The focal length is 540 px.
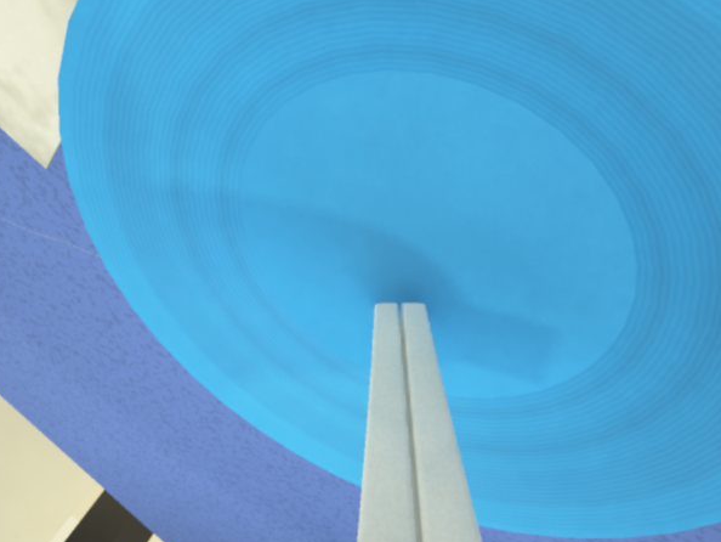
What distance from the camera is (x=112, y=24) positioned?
97 mm

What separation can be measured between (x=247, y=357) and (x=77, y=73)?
0.09 meters

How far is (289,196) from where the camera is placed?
13.1 centimetres

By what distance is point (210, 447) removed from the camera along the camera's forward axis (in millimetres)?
267

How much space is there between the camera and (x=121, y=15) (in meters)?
0.10

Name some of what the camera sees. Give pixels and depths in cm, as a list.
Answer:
- plate (447, 197): 11.3 cm

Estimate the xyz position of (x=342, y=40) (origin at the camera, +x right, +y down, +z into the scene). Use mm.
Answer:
(-3, -41, 96)

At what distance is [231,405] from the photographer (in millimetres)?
175

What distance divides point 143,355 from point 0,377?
164mm

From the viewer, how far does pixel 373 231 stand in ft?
0.42

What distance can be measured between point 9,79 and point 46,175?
0.109 ft

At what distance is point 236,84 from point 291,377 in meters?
0.09

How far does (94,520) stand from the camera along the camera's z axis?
221.9 cm

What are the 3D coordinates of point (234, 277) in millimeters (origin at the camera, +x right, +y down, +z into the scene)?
(-36, 2, 155)

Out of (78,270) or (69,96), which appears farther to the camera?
(78,270)

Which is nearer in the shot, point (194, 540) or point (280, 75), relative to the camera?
point (280, 75)

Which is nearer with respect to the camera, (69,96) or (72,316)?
(69,96)

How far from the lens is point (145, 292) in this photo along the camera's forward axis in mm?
155
